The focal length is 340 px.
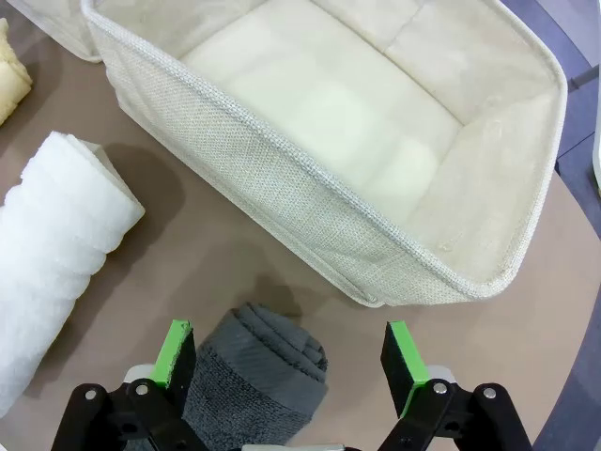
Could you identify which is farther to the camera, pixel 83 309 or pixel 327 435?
pixel 327 435

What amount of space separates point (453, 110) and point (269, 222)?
20.9 centimetres

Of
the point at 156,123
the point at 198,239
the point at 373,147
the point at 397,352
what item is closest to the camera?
the point at 397,352

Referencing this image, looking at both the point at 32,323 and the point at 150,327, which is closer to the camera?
the point at 32,323

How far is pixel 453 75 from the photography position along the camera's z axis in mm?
271

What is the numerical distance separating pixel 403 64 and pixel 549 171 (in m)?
0.183

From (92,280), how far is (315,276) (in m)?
0.168

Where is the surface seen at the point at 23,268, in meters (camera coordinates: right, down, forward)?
(-0.155, 0.020, 0.144)

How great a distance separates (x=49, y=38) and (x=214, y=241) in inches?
10.54

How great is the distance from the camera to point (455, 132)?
29.1 centimetres

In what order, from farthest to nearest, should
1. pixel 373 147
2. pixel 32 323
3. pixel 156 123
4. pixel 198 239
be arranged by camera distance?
1. pixel 373 147
2. pixel 198 239
3. pixel 156 123
4. pixel 32 323

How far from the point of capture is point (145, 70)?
143 millimetres

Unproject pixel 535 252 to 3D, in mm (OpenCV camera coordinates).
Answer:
(248, 21, 303)

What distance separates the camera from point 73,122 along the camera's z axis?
22.5 centimetres

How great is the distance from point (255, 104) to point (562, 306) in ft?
1.275

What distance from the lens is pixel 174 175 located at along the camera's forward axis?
238 millimetres

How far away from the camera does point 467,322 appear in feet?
0.899

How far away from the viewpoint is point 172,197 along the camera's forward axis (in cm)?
23.6

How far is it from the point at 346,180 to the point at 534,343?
0.880 ft

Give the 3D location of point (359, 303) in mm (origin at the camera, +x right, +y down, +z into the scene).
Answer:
(43, 54, 253)

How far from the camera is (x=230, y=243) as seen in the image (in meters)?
0.241

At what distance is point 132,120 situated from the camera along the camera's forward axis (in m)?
0.236

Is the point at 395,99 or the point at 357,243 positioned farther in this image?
the point at 395,99
